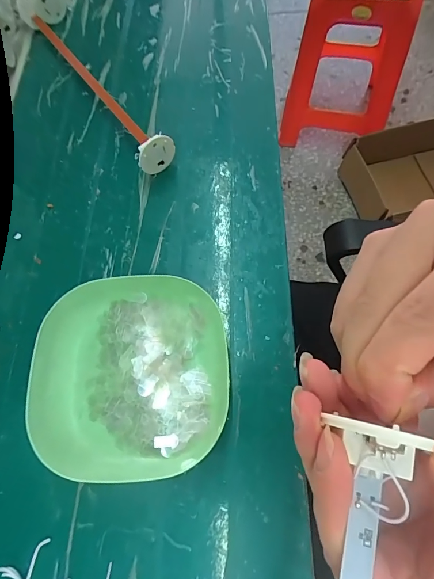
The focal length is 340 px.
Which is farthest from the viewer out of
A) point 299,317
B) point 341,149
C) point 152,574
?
point 341,149

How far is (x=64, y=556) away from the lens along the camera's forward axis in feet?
0.758

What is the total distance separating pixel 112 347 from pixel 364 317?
20.6 centimetres

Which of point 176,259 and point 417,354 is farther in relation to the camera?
point 176,259

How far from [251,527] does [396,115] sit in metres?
1.428

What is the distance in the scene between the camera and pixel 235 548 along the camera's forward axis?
229 mm

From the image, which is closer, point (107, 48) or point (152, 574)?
point (152, 574)

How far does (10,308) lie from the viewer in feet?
0.975

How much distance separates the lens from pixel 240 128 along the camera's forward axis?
358 millimetres

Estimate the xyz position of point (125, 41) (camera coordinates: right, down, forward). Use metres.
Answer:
(-0.109, -0.295, 0.408)

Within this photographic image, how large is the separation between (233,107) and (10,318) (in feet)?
0.992

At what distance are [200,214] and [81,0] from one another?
352 millimetres

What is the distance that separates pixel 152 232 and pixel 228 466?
0.205m

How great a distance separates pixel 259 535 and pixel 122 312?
0.188m

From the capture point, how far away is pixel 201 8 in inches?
16.25

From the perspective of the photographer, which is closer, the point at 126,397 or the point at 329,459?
the point at 329,459

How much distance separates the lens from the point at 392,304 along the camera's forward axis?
4.95 inches

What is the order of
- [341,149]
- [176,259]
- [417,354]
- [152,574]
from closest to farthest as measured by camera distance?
[417,354] → [152,574] → [176,259] → [341,149]

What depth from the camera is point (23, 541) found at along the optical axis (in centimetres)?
23.3

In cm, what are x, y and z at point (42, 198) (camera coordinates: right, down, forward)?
(-17.1, -9.0, 33.7)

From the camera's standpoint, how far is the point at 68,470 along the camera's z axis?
22.5cm

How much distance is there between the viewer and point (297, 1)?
4.190ft

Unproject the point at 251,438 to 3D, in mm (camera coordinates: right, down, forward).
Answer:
(25, 109, 251)
